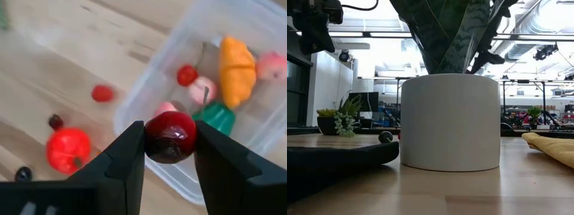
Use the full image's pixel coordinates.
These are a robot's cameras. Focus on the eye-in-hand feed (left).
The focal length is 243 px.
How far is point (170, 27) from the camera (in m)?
0.300
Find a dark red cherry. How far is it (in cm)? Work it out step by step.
Pixel: (169, 136)
Edges: (170, 111), (170, 164)
Size in the image = 164 - 111 = 53 px
True size ≈ 2.2 cm
Distance from the camera = focal length * true size / size in the image = 243 * 2.2 / 53 = 10.1 cm
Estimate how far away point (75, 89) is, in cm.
34.4
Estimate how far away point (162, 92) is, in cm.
30.5
